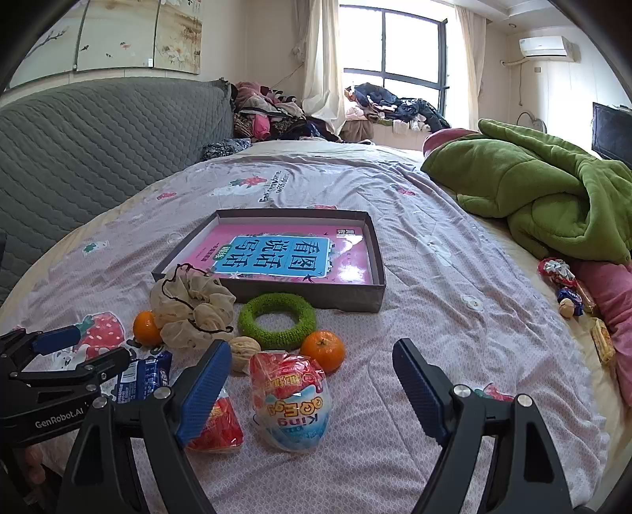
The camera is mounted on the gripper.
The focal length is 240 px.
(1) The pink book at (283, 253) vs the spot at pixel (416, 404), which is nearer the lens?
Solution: The nearer one is the spot at pixel (416, 404).
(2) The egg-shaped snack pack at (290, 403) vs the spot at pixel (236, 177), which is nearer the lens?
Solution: The nearer one is the egg-shaped snack pack at (290, 403).
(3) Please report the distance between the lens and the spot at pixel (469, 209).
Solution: It's about 55.5 centimetres away.
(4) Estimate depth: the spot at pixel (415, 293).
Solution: I'd estimate 28.9 centimetres.
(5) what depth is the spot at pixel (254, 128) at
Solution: About 160.4 centimetres from the camera.
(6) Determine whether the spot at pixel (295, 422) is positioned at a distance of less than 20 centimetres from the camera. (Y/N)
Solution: Y.
